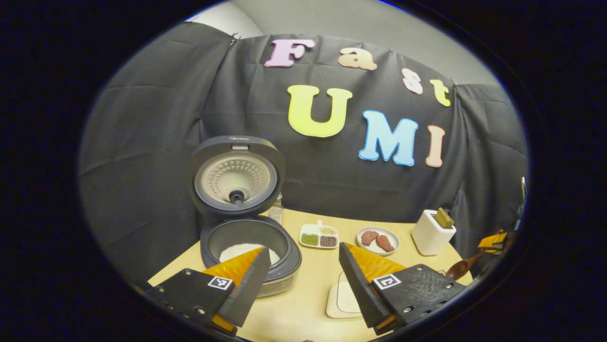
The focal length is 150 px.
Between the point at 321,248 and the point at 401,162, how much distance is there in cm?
73.3

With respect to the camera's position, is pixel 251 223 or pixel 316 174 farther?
pixel 316 174

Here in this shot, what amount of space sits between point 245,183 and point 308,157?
1.604 feet

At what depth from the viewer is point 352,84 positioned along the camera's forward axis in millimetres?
717

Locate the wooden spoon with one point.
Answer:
(460,270)

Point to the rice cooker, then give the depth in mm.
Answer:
(246,247), 425 mm

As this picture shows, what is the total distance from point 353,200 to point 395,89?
87.6 cm

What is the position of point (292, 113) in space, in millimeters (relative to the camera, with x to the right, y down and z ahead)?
(-65, -388, 769)

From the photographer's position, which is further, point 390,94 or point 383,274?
point 390,94

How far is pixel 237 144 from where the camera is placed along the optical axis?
28.3 centimetres

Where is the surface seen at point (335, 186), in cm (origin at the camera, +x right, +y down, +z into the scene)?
(18.0, 7.1, 85.5)

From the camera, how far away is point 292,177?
0.849 meters

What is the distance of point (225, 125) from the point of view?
0.788 metres

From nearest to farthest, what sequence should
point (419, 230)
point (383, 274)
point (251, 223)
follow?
point (383, 274)
point (251, 223)
point (419, 230)

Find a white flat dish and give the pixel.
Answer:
(344, 299)

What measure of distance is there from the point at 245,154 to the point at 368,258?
315mm

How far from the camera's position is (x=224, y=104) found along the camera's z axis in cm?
75.5

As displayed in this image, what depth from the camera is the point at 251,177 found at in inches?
15.04

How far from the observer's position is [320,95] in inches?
29.23

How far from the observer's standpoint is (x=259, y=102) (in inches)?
29.97
